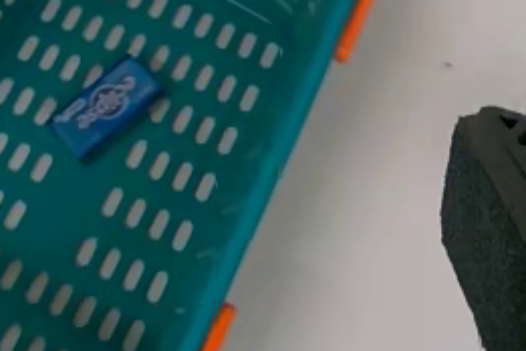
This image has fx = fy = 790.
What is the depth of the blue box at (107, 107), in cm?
55.2
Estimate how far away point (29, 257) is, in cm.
53.2
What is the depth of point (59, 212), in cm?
54.4
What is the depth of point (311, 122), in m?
0.420
